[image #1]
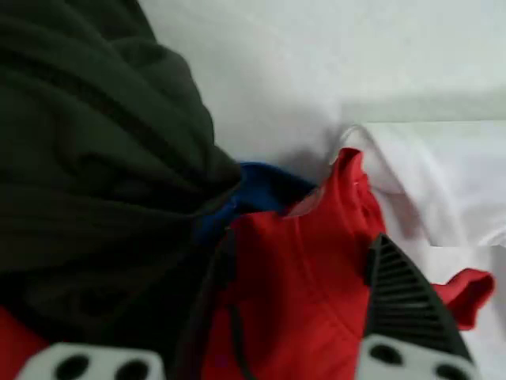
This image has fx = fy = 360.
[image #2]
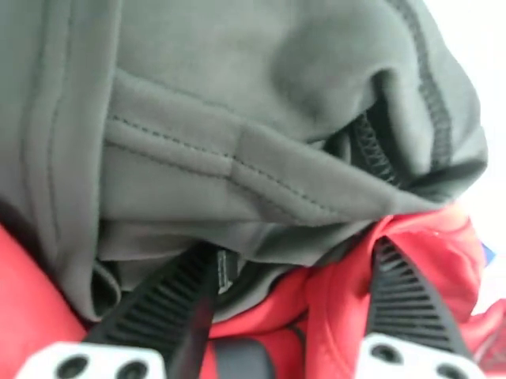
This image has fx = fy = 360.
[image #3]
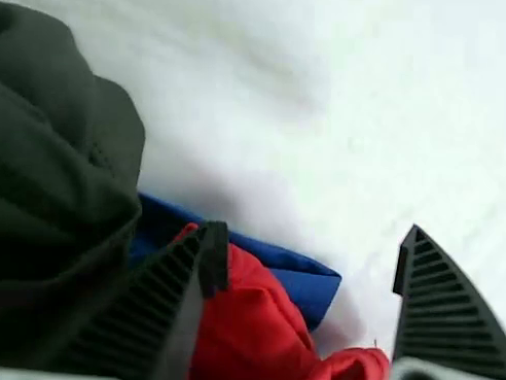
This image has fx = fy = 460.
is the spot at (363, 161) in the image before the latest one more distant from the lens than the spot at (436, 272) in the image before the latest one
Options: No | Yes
No
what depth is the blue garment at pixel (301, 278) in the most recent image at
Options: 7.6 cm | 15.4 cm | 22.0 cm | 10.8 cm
15.4 cm
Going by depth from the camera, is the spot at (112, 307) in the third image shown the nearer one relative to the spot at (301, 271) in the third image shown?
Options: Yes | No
Yes
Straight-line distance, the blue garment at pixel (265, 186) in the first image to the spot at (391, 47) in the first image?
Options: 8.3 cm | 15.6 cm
8.3 cm
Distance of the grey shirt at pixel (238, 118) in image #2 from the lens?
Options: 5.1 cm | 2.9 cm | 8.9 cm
8.9 cm
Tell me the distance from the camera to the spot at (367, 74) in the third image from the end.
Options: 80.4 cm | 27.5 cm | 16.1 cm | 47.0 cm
16.1 cm
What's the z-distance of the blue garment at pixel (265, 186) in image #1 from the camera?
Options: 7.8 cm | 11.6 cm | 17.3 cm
17.3 cm
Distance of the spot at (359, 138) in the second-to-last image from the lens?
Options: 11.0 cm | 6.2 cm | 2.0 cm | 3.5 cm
11.0 cm
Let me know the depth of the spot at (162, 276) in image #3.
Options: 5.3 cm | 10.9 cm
10.9 cm
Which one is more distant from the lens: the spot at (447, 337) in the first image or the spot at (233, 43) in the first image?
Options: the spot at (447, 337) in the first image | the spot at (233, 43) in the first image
the spot at (233, 43) in the first image
